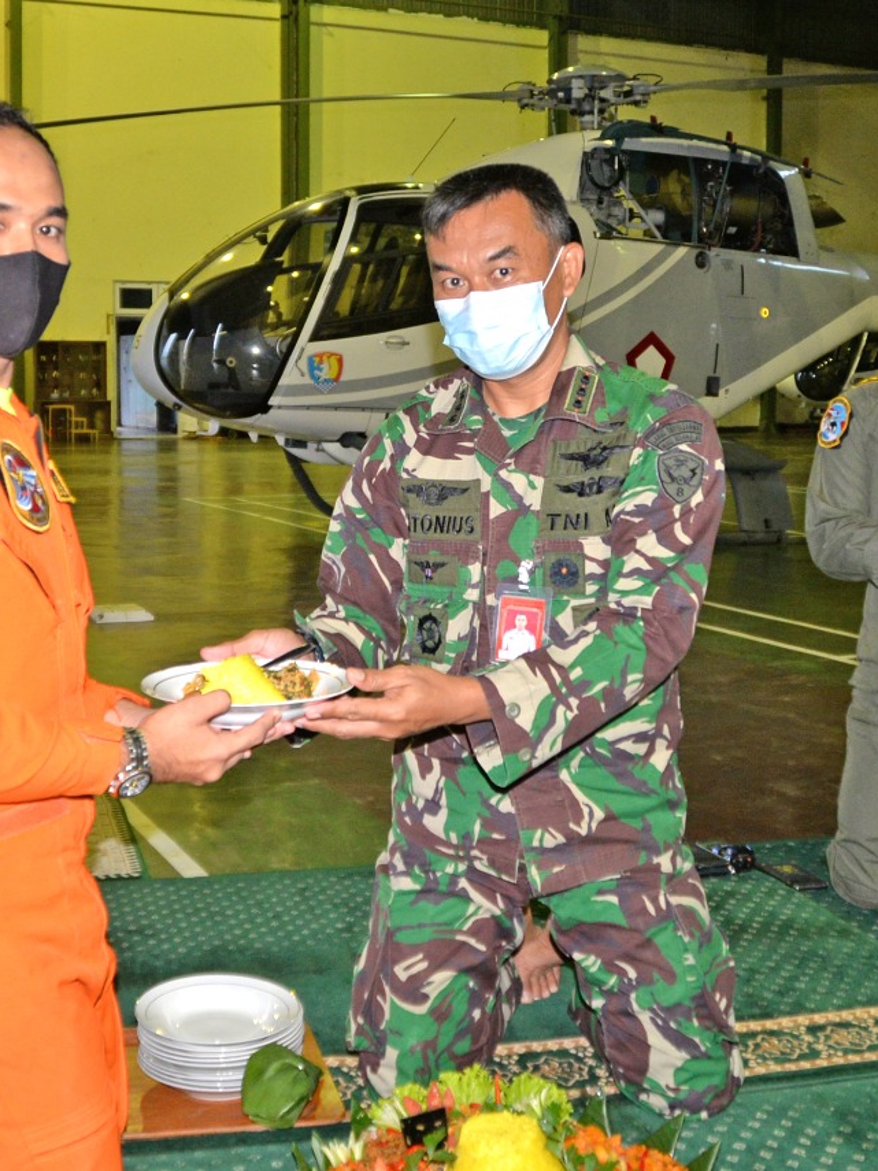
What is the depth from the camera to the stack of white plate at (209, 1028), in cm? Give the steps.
Edges: (136, 1036), (304, 1036)
True size parallel to the image plane ≈ 34.2 cm
Size in the image = 304 − 136 = 168 px
Focal length ≈ 1410 px
Distance from the camera = focal length × true size ÷ size in the image = 1410 × 34.2 ÷ 168 = 287.0 cm
